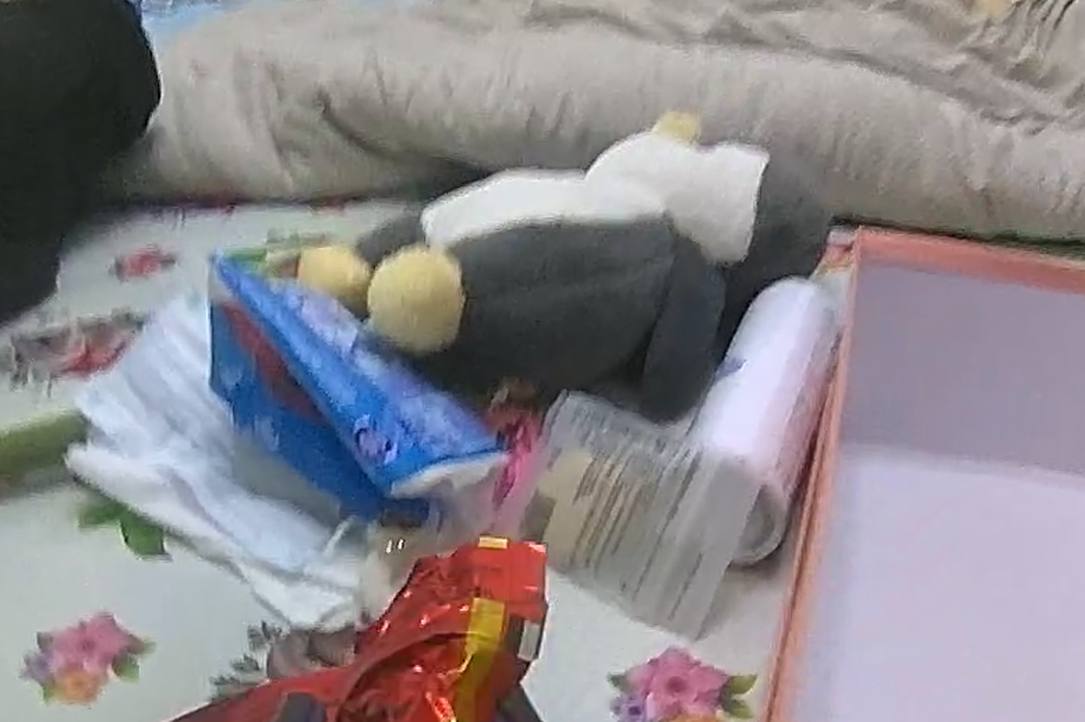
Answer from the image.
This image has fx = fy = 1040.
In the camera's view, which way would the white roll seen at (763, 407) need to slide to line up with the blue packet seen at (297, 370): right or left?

left

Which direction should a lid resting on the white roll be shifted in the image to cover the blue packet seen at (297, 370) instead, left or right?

left

